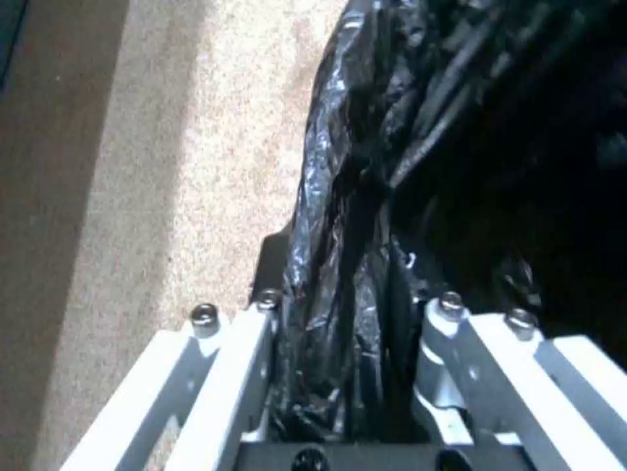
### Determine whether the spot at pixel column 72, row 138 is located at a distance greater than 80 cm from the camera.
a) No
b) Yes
a) No

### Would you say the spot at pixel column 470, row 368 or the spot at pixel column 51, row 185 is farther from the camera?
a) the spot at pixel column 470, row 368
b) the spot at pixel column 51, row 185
b) the spot at pixel column 51, row 185

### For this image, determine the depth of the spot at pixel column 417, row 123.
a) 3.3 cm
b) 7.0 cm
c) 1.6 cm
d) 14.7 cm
d) 14.7 cm

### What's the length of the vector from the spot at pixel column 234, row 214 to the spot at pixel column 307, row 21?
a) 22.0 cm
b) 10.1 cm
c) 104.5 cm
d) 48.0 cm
a) 22.0 cm

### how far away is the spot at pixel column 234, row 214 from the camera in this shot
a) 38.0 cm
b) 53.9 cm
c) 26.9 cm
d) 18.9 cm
a) 38.0 cm

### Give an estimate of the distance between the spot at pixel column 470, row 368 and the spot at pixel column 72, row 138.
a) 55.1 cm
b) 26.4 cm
a) 55.1 cm

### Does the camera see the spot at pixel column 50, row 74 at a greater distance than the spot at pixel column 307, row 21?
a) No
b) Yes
b) Yes

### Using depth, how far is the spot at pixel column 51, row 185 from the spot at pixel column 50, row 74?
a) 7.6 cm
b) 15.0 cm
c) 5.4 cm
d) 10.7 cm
b) 15.0 cm

